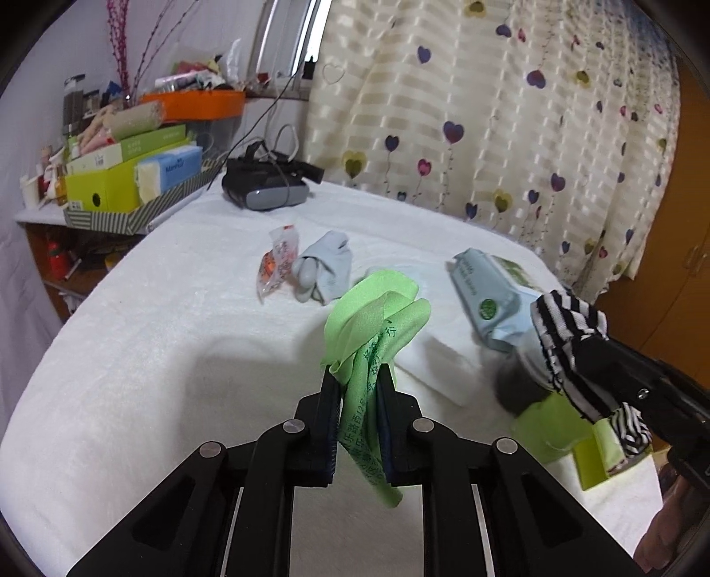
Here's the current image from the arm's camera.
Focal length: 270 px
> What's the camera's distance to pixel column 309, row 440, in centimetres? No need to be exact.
Roughly 7 cm
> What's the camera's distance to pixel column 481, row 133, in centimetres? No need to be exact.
Roughly 56 cm
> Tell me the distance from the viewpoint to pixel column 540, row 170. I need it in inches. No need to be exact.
Roughly 24 in
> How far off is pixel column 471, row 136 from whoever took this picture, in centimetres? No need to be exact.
Roughly 59 cm
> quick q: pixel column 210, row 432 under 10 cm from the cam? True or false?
False
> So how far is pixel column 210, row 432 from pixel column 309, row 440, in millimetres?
Roughly 117 mm
